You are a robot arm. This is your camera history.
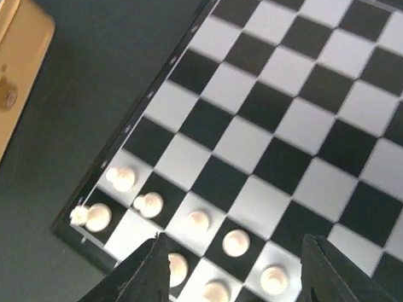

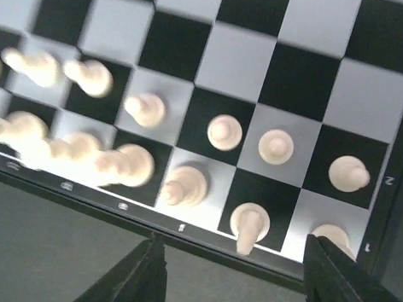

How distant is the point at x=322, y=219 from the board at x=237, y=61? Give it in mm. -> 83
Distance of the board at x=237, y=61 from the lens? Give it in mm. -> 157
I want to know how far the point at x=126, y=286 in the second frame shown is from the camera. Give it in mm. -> 67
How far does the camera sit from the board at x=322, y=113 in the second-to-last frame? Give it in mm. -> 226
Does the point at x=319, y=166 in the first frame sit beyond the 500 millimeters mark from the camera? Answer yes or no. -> No.
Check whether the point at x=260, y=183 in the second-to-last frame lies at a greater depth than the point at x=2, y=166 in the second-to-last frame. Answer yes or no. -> No.
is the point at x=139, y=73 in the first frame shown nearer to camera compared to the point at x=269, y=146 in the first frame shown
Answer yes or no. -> No.
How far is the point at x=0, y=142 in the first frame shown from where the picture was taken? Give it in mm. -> 290
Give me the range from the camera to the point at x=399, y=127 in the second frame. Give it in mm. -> 144
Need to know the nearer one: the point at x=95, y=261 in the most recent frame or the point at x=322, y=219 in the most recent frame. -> point at x=322, y=219 in the most recent frame
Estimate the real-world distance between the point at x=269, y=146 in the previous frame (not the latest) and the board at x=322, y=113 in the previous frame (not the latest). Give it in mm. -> 44
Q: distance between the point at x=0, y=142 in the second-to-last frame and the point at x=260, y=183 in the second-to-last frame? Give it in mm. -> 220
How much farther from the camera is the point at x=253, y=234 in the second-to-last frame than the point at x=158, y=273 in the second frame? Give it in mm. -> 128
